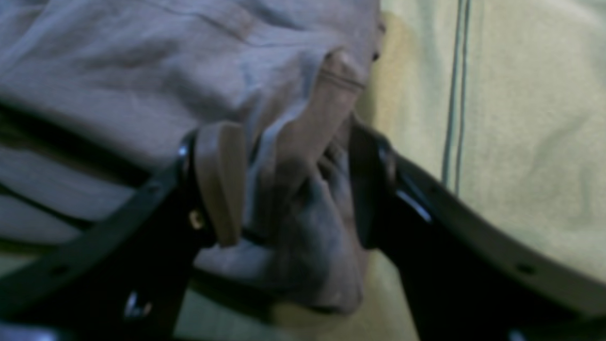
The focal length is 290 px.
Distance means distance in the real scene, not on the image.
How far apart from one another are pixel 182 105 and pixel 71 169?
0.06m

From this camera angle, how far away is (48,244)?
12.9 cm

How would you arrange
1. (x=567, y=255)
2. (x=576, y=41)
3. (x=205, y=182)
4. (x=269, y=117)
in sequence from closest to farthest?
(x=205, y=182), (x=269, y=117), (x=567, y=255), (x=576, y=41)

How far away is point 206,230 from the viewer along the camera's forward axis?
0.294 ft

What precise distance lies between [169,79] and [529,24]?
0.23 meters

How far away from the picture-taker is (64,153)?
137 millimetres

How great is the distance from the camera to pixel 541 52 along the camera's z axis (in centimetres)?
19.5

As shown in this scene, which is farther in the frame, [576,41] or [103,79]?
[576,41]

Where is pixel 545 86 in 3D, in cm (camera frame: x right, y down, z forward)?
(15.5, -5.4, 18.9)

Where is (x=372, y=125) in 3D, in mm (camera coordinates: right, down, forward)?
(41, -27, 177)

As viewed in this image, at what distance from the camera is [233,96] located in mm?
121

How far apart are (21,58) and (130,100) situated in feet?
0.17

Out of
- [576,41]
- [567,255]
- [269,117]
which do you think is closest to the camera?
[269,117]

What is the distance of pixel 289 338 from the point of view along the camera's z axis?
14.6 cm

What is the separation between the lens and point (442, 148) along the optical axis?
17.5cm

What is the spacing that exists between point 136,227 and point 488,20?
0.792ft

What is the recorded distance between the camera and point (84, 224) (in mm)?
133

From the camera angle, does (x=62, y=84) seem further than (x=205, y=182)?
Yes

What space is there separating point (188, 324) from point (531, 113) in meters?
0.23

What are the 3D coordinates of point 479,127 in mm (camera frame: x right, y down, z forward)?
(107, -26, 179)

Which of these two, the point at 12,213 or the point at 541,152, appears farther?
the point at 541,152

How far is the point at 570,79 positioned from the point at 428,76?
0.09 meters

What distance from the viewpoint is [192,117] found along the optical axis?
0.416ft
